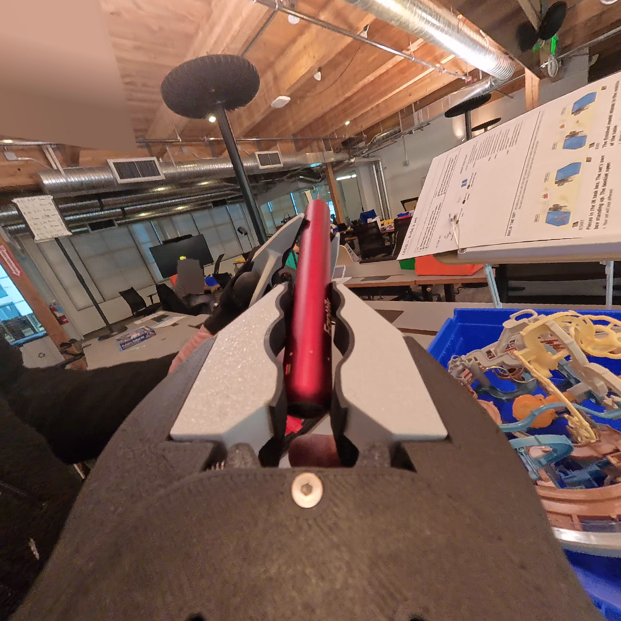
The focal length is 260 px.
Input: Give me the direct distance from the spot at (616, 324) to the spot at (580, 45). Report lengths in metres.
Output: 7.859 m
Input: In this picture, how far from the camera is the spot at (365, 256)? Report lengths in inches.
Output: 184.8 in
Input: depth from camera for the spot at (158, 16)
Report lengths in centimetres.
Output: 246.8 cm
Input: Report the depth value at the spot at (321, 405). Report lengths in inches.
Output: 3.8 in
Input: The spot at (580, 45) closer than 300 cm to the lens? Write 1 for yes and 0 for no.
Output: 0
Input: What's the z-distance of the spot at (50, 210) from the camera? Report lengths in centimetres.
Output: 210.8 cm
